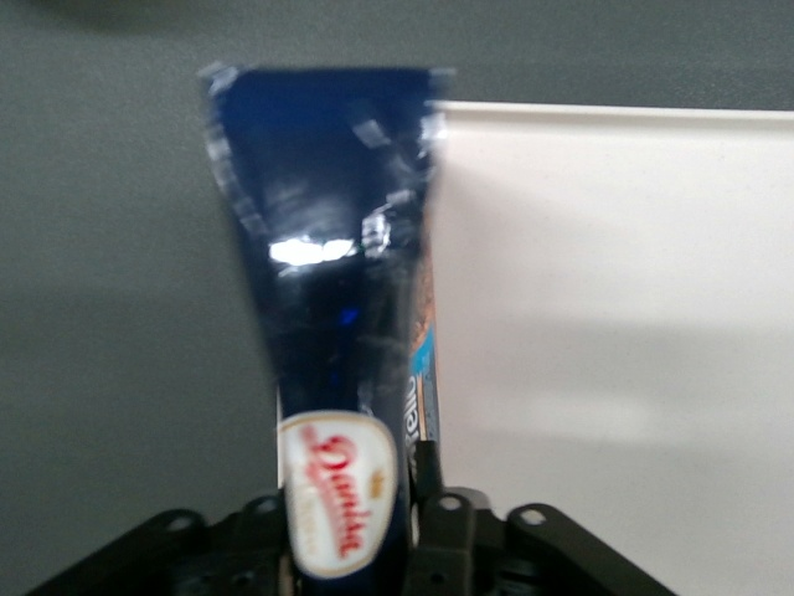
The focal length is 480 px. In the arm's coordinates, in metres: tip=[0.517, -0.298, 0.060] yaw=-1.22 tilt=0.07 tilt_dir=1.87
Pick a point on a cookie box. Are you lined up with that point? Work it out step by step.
Cookie box: at (336, 312)
Where the gripper would land: (382, 397)
Error right in the picture ≈ 0.006 m, after correcting for the viewing angle (in raw pixels, the point is left of the landing spot)
Error up in the picture ≈ 0.064 m
Picture right, in the arm's axes = (cos(yaw), sin(yaw)) = (cos(-1.22), sin(-1.22)) = (0.344, -0.939)
Picture up, in the arm's axes = (-sin(yaw), cos(yaw)) = (0.939, 0.344)
Move = error right × picture right + error up × picture up = 0.006 × (0.344, -0.939) + 0.064 × (0.939, 0.344) = (0.062, 0.016) m
Target = tip + move = (0.517, -0.298) + (0.062, 0.016) = (0.579, -0.282) m
Length of the move = √(0.062² + 0.016²) = 0.064 m
Lined up (within 0.02 m)? 0.064 ≥ 0.02, so no
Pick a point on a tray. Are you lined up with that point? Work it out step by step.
Tray: at (620, 312)
Where the gripper would land: (382, 397)
Error right in the picture ≈ 0.105 m
Error up in the picture ≈ 0.040 m
Picture right, in the arm's axes = (cos(yaw), sin(yaw)) = (cos(-1.22), sin(-1.22)) = (0.344, -0.939)
Picture up, in the arm's axes = (-sin(yaw), cos(yaw)) = (0.939, 0.344)
Move = error right × picture right + error up × picture up = 0.105 × (0.344, -0.939) + 0.040 × (0.939, 0.344) = (0.074, -0.085) m
Target = tip + move = (0.517, -0.298) + (0.074, -0.085) = (0.591, -0.383) m
Length of the move = √(0.074² + (-0.085)²) = 0.113 m
Lined up (within 0.02 m)? 0.113 ≥ 0.02, so no
